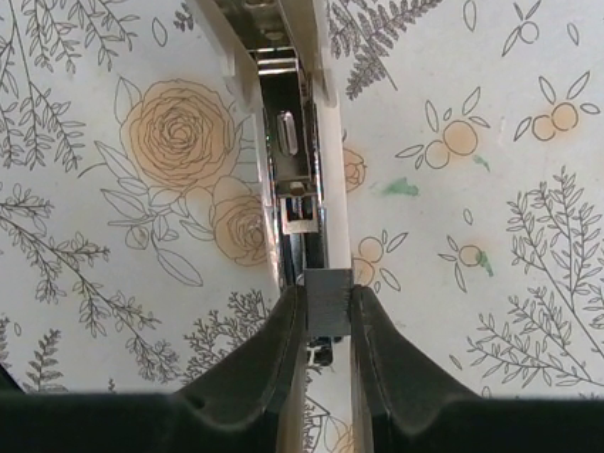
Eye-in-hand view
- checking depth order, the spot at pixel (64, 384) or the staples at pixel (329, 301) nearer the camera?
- the staples at pixel (329, 301)
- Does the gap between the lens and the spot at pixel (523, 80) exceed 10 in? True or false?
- false
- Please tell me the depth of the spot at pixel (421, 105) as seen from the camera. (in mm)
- 191 mm
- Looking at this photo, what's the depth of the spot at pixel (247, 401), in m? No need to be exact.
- 0.08 m
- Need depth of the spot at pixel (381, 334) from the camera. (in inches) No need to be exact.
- 4 in
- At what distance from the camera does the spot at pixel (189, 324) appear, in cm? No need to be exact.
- 22 cm
